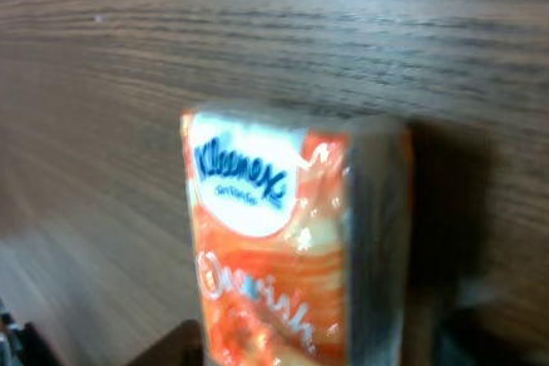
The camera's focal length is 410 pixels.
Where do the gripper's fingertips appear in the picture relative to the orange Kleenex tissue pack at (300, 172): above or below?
below
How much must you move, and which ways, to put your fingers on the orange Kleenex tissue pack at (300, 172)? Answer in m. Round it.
0.00 to the left, 0.04 up and 0.00 back
